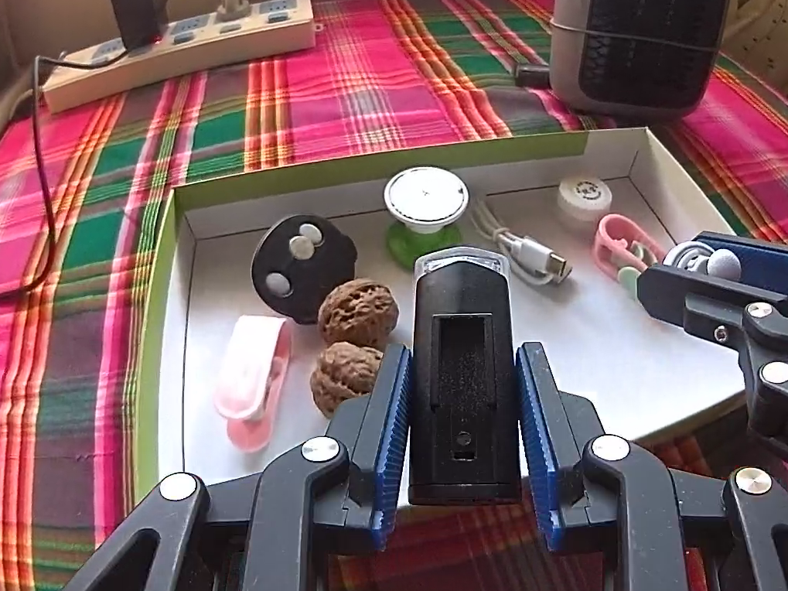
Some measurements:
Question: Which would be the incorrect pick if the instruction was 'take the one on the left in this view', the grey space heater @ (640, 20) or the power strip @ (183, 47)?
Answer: The grey space heater

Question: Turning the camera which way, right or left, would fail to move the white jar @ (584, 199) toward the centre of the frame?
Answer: Left

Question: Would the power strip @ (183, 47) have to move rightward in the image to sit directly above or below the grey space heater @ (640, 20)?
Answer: Yes

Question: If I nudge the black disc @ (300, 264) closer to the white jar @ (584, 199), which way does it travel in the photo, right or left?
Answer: Right

